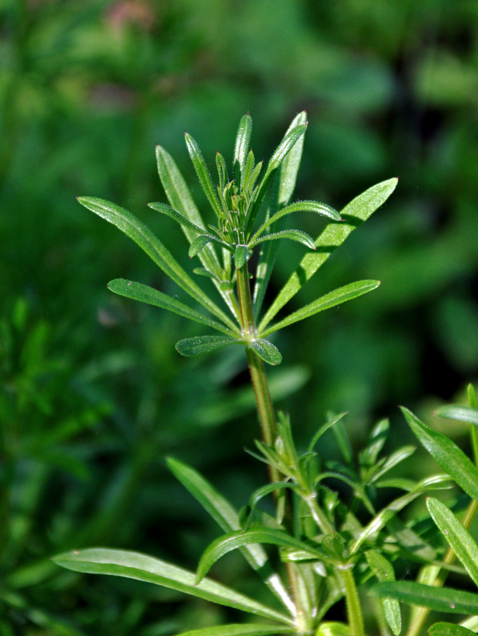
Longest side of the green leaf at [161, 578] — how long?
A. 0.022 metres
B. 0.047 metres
B
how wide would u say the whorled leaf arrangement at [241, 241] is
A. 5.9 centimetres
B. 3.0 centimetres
A
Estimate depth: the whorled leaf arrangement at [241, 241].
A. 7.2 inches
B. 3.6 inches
A
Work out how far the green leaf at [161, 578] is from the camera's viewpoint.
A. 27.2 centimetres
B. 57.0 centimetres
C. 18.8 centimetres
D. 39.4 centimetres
C
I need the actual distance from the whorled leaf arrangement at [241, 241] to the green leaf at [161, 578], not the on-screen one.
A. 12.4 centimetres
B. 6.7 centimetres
B
